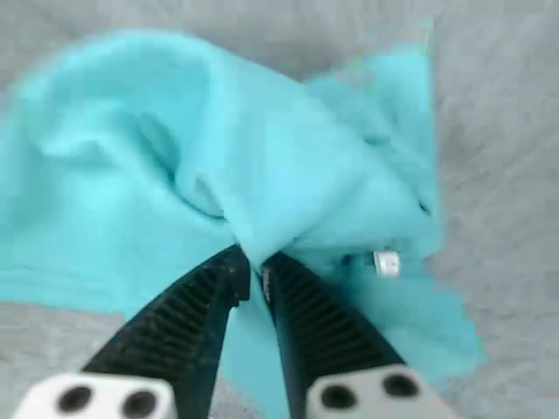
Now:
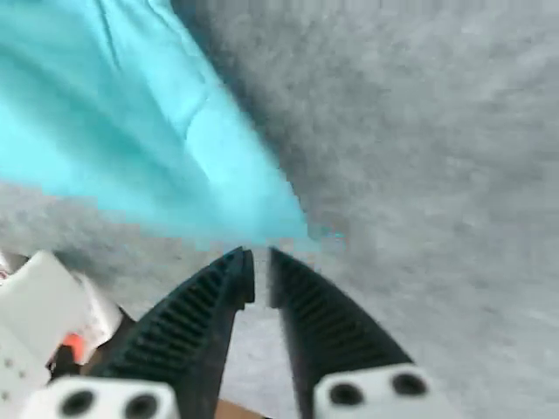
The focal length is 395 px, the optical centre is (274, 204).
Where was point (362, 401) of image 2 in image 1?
on the gripper
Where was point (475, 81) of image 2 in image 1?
[494, 374]
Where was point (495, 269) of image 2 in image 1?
out of view
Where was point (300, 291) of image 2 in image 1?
on the gripper
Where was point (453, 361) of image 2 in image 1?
out of view
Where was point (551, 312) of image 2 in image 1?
out of view
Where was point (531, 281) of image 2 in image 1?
out of view
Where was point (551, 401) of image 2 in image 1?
out of view
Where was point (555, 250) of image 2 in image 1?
out of view
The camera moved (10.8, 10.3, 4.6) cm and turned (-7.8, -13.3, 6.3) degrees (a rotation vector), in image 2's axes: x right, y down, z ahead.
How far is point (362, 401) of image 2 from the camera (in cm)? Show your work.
Match in image 1: it moves with the camera, so can't triangulate
Depth by eye: about 7.2 cm
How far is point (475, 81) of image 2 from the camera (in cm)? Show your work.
Match in image 1: (494, 374)
Lens distortion: small
Corrected for the turn = (494, 374) rotated by (7.8, 13.3, -6.3) degrees = (637, 305)
Shift in y = 305 - 81 = 224 px
Pixels from centre = 305 - 204 = 101 px
Depth = (focal length * move down - pixels from centre * move ahead) / shift = (395 * 10.3 - 101 * 4.6) / 224 = (4068.5 - 464.6) / 224 = 3603.9 / 224 = 16.1 cm
